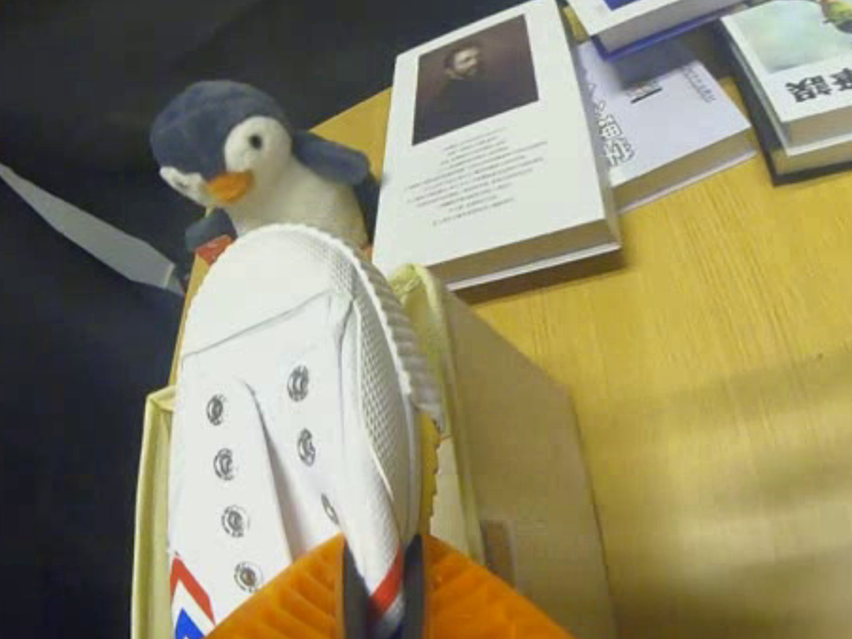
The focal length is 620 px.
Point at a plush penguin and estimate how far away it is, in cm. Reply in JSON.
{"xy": [261, 171], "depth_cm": 42.3}
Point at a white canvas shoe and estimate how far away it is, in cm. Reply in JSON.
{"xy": [278, 473], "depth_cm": 14.9}
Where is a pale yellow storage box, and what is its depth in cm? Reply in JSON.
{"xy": [512, 492], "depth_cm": 22.7}
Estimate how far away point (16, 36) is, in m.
0.660
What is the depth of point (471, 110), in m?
0.453
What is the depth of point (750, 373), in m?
0.309
